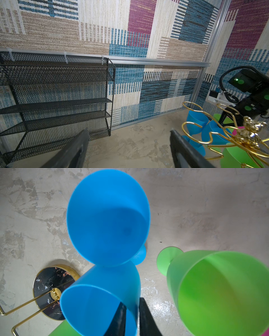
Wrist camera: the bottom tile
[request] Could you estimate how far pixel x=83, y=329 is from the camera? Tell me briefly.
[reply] About 0.101 m.
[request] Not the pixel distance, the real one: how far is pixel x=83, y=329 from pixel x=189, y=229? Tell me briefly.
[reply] Close to 0.271 m.
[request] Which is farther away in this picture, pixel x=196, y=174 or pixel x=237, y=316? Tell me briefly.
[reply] Looks like pixel x=196, y=174.
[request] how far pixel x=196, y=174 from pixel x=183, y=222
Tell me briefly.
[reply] About 0.108 m apart.
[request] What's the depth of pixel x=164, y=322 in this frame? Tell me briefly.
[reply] Maybe 0.265 m.
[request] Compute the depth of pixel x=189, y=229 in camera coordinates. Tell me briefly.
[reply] Roughly 0.237 m.
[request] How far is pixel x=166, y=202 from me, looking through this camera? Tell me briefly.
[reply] It's roughly 0.238 m from the lens.
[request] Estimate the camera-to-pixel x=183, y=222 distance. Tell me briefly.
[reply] It's 0.238 m away.
